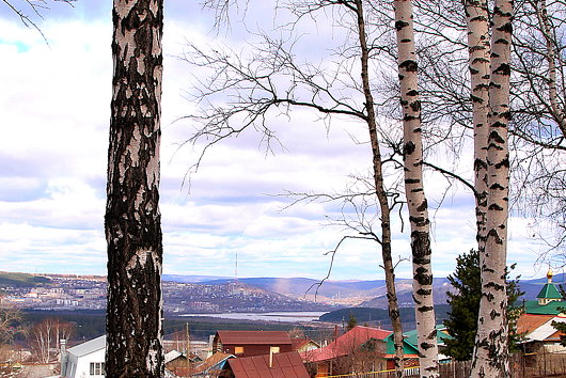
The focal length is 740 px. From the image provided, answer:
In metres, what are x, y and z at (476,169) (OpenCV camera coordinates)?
(1.72, -0.17, 6.62)

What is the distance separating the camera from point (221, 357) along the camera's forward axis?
64952 millimetres

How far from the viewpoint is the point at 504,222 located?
5.66m

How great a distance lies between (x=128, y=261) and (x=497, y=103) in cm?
340

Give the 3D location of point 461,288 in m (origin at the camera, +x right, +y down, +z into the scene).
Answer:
(5.88, 3.31, 24.28)

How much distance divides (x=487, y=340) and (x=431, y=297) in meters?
0.60

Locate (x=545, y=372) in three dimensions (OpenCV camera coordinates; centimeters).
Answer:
(1114, 782, 3121)

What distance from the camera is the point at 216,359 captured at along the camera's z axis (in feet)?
217

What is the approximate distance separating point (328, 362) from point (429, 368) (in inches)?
1787

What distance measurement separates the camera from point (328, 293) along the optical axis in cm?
999

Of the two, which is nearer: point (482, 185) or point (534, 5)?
point (482, 185)

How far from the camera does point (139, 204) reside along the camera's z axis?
3.52 m

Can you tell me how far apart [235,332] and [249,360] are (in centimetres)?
2058

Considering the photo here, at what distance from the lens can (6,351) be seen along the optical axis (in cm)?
5917

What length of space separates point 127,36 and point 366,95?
3969 mm

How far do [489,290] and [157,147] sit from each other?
3157 mm

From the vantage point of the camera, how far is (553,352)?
33109 millimetres

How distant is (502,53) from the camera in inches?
229

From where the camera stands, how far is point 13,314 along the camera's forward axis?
65.8 meters

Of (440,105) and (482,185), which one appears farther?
(440,105)
